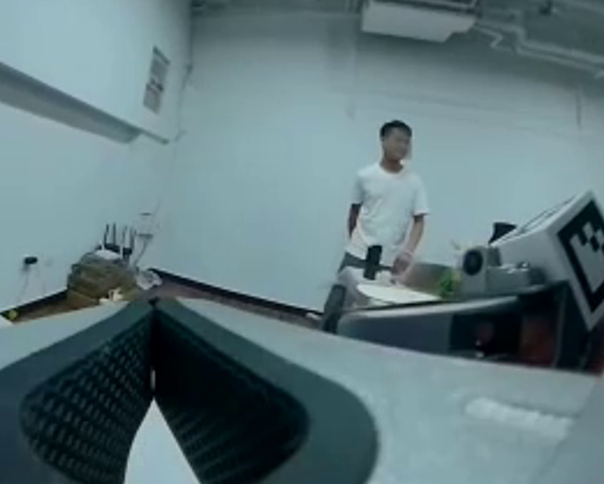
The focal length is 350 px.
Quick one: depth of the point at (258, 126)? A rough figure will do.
About 133 inches

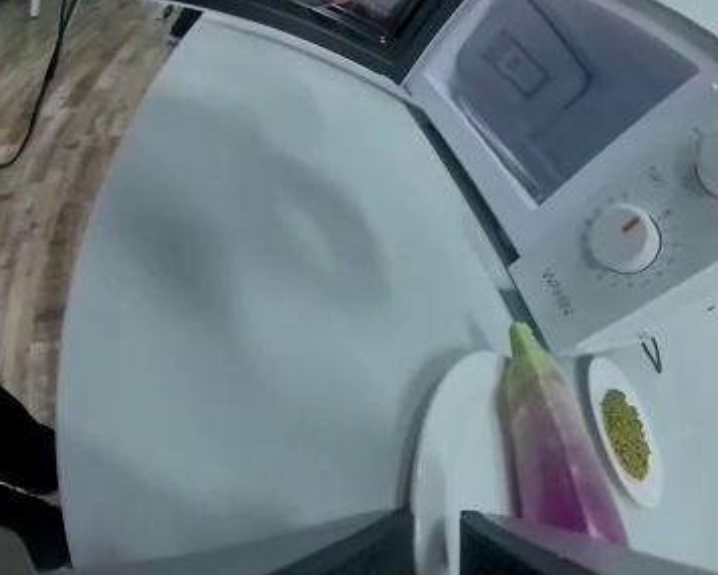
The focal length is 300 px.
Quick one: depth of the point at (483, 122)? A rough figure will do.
About 13 inches

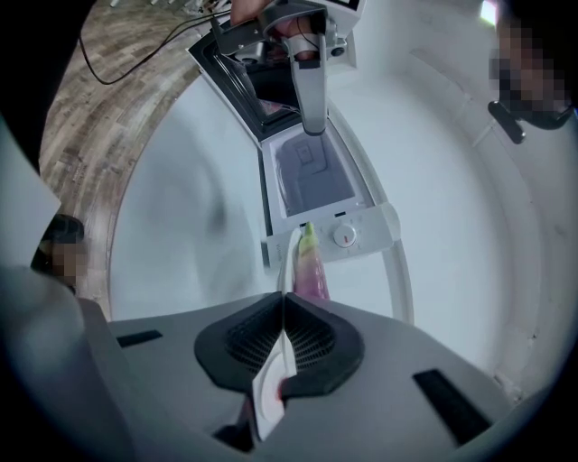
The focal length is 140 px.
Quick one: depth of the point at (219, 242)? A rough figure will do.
About 8 inches

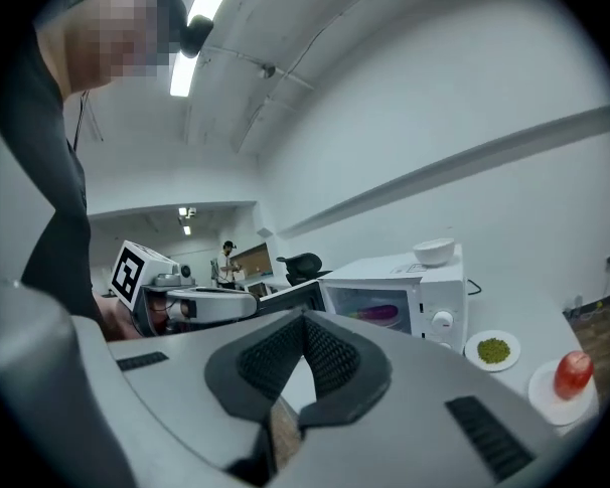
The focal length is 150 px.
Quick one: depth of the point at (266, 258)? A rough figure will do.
About 133 inches

